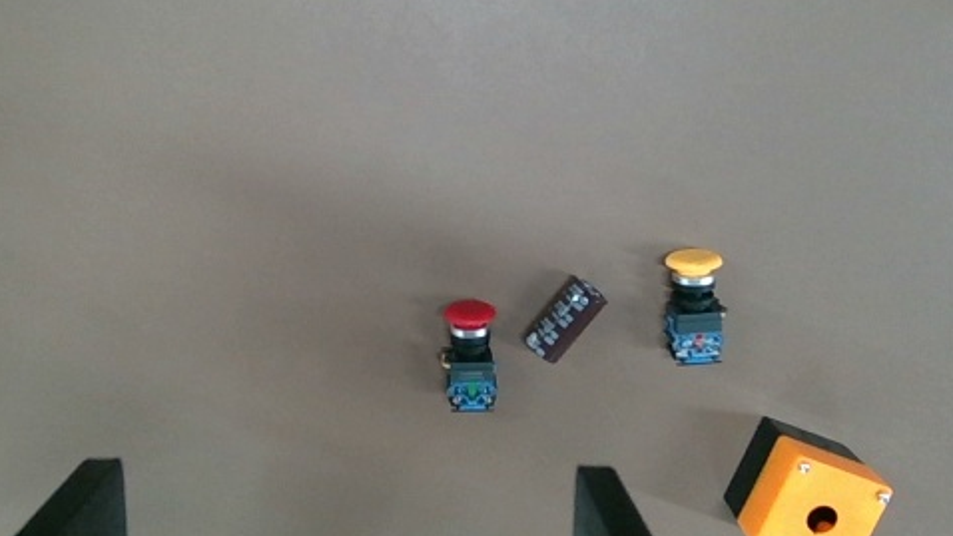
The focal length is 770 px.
(1) If you traced a finger across the picture starting from its left side, would it hit the yellow-capped button at column 692, row 262 after the red-capped button at column 467, row 315?
(A) no
(B) yes
Solution: (B) yes
(2) If the yellow-capped button at column 692, row 262 shifted slightly right in the frame, would the horizontal distance between the yellow-capped button at column 692, row 262 and the red-capped button at column 467, row 315 shrink?
(A) yes
(B) no
Solution: (B) no
